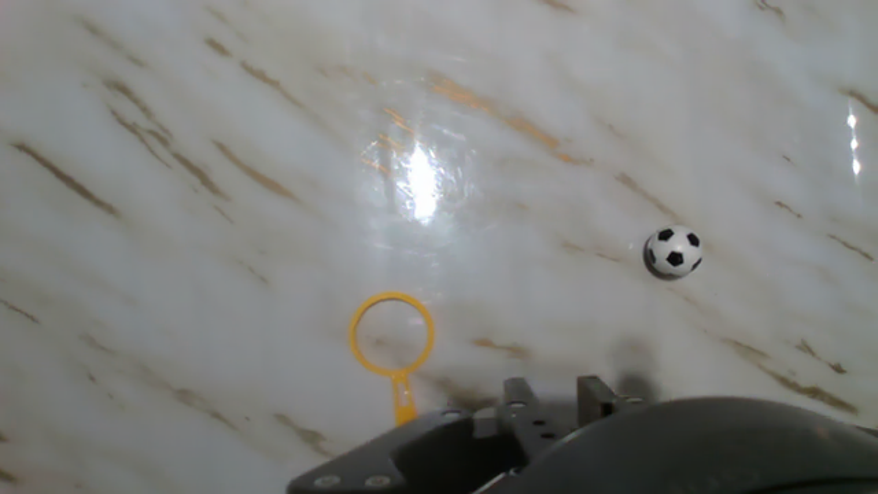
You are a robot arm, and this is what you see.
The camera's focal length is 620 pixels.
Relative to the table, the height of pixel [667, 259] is 2.9 centimetres.
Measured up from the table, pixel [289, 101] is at 0.0 centimetres.
